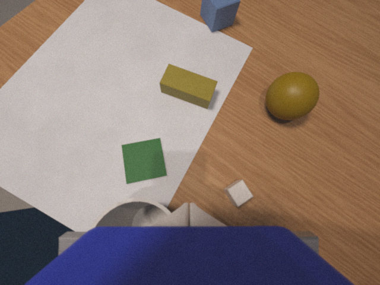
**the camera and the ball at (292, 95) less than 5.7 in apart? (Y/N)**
N.

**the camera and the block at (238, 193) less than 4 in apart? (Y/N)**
N.

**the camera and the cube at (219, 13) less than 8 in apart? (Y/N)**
N.

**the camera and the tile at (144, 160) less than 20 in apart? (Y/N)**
Y.

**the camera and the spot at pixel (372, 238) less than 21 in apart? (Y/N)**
Y.

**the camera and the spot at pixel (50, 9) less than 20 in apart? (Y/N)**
Y.

